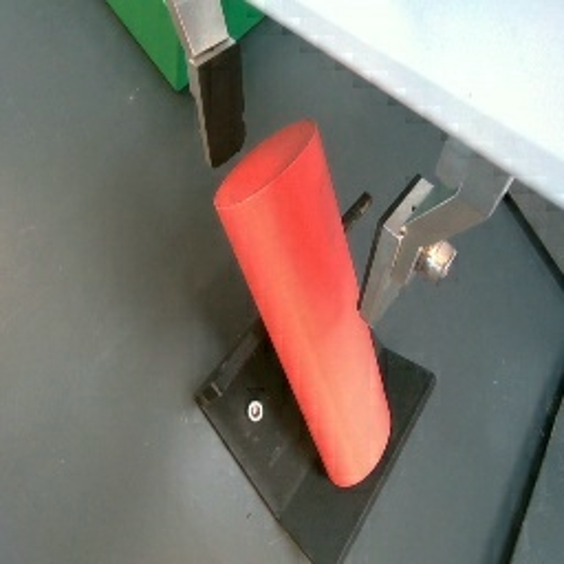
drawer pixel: Drawer not found.
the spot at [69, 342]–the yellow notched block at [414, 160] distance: Not visible.
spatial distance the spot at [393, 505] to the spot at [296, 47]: 291 millimetres.
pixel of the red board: No red board in view.
